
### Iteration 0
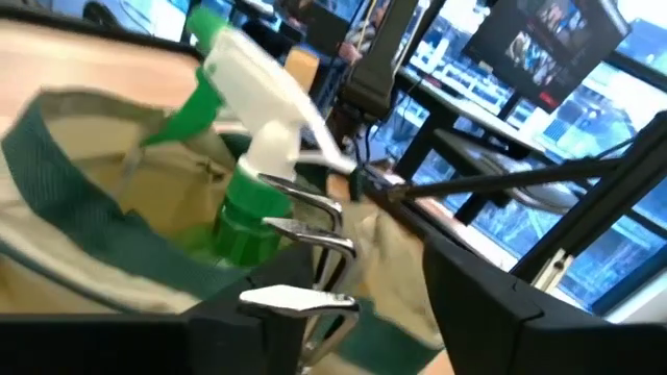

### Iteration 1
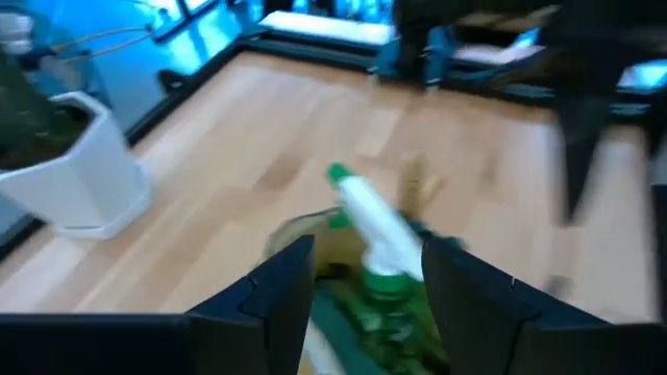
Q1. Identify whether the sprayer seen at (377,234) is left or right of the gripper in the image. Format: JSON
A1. {"result": "right"}

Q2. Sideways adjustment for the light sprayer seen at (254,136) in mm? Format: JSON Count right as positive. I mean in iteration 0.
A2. {"right_mm": -43}

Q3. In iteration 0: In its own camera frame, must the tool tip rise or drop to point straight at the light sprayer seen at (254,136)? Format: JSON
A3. {"result": "up"}

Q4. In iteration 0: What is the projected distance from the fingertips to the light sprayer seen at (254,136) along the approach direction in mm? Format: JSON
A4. {"result_mm": 37}

